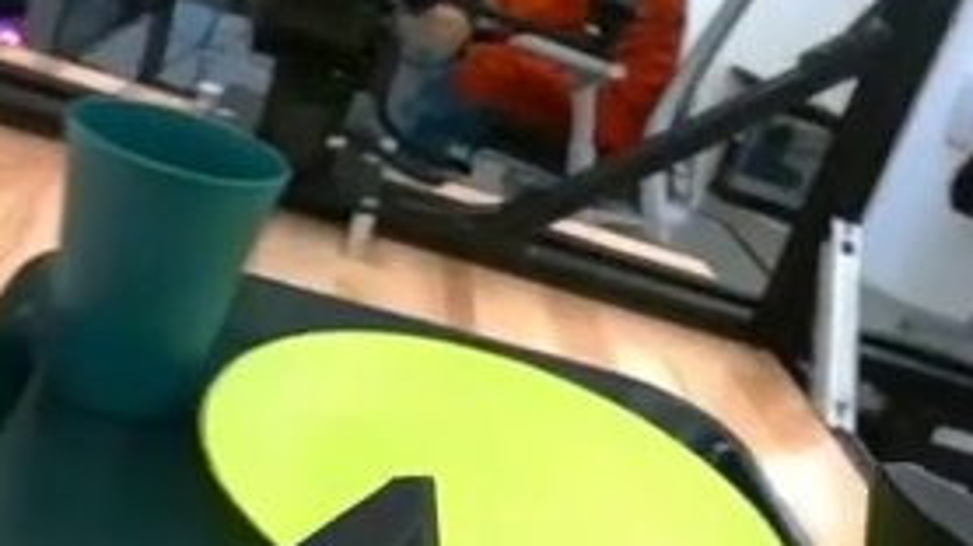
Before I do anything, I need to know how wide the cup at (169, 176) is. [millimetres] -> 66
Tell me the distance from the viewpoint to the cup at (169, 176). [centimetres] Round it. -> 41
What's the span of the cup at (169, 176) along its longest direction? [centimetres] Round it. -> 13
